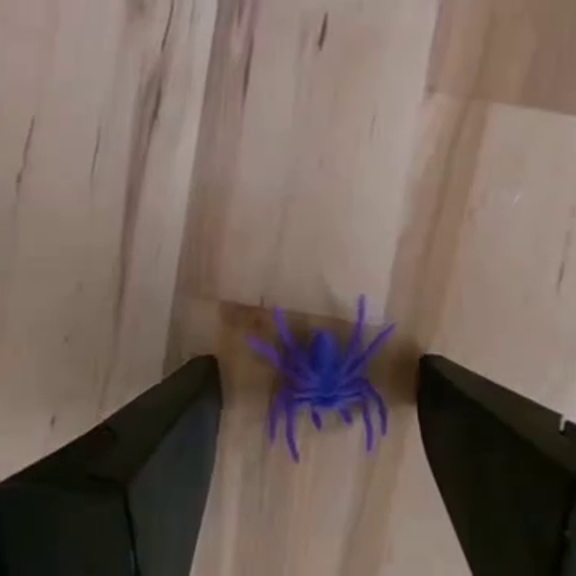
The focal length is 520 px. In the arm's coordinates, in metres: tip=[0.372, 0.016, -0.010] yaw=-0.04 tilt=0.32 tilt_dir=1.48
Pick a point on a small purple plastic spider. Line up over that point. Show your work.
Small purple plastic spider: pixel (325, 384)
Going straight down, the gripper lands at: (323, 375)
Gap right in the picture ~ 0.000 m
Gap up in the picture ~ -0.001 m
Picture right, in the arm's axes = (cos(yaw), sin(yaw)) = (cos(-0.04), sin(-0.04)) = (0.999, -0.040)
Picture up, in the arm's axes = (-sin(yaw), cos(yaw)) = (0.040, 0.999)
Move = gap right * picture right + gap up * picture up = 0.000 * (0.999, -0.040) + (-0.001) * (0.040, 0.999) = (0.000, -0.001) m
New position = tip + move = (0.372, 0.016) + (0.000, -0.001) = (0.372, 0.015) m
Length of the move = sqrt(0.000**2 + (-0.001)**2) = 0.001 m
Lined up to begin with (within 0.02 m)? 0.001 < 0.02, so yes
